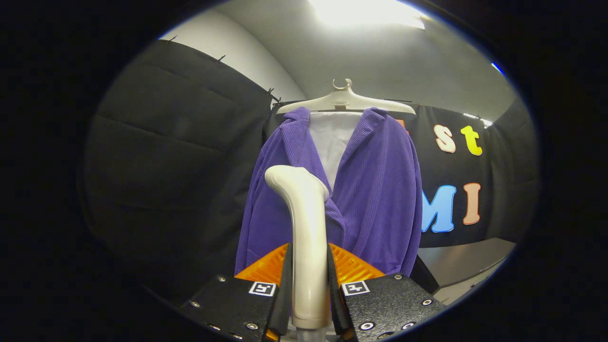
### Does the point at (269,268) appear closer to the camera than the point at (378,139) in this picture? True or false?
True.

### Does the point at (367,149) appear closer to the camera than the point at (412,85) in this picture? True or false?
True.

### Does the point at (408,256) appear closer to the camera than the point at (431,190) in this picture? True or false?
True.

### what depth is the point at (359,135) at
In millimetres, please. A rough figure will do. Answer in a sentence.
The point at (359,135) has a depth from the camera of 270 mm.

